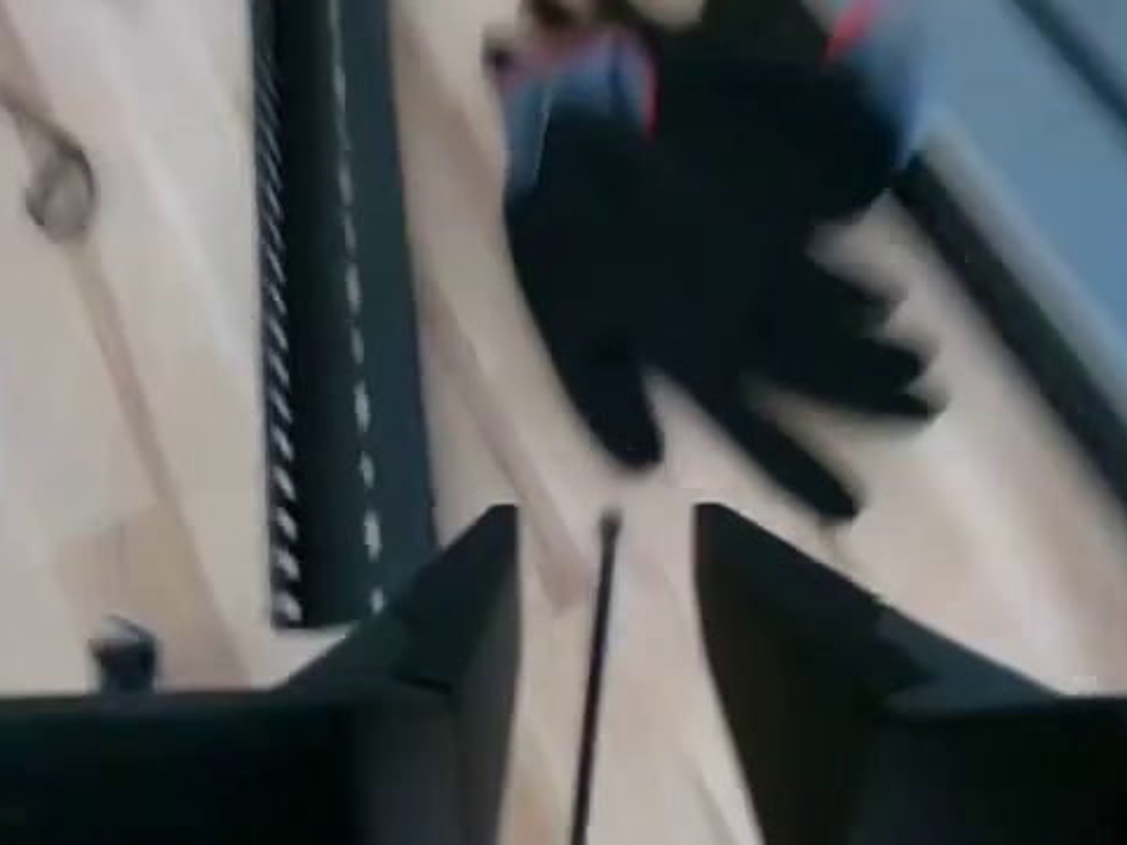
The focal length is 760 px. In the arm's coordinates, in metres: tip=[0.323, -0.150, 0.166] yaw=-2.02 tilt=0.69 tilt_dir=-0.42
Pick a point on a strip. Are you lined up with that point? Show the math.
Strip: pixel (599, 646)
Spot straight below the gripper: (588, 624)
Error right in the image ≈ 0.005 m
Error up in the image ≈ -0.008 m
Image right, in the arm's axes = (cos(yaw), sin(yaw)) = (cos(-2.02), sin(-2.02)) = (-0.434, -0.901)
Image up, in the arm's axes = (-sin(yaw), cos(yaw)) = (0.901, -0.434)
Move = error right · image right + error up · image up = 0.005 · (-0.434, -0.901) + (-0.008) · (0.901, -0.434) = (-0.009, -0.001) m
Goal = tip + move = (0.323, -0.150) + (-0.009, -0.001) = (0.314, -0.151) m
Distance to move = √((-0.009)² + (-0.001)²) = 0.009 m
Lined up (within 0.02 m)? 0.009 < 0.02, so yes
